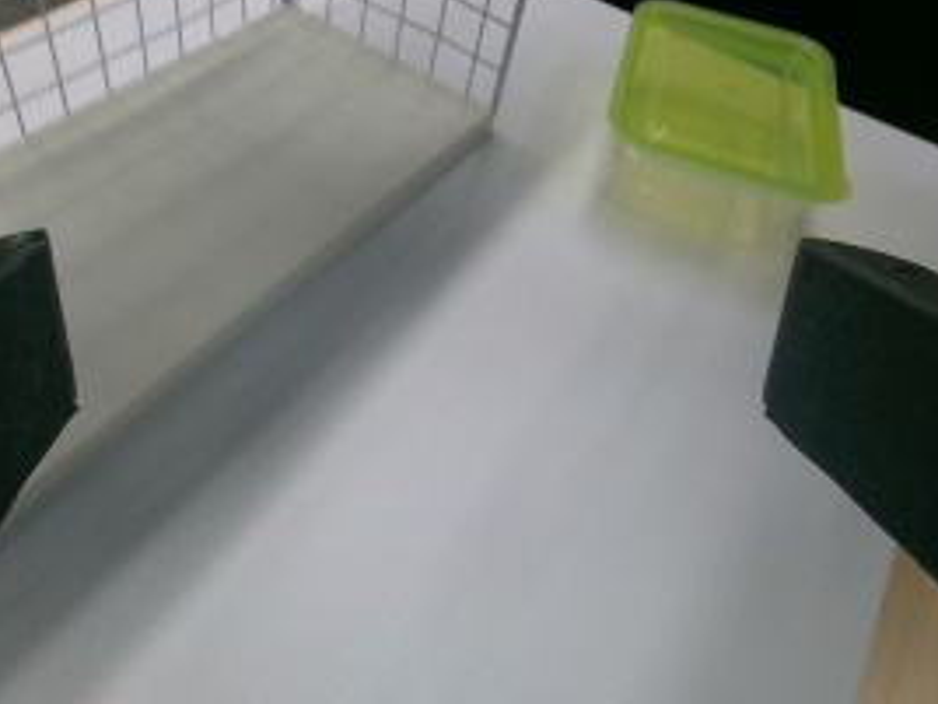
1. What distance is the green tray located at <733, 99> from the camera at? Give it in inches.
About 17.9 inches
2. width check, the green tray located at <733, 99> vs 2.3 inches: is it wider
Yes
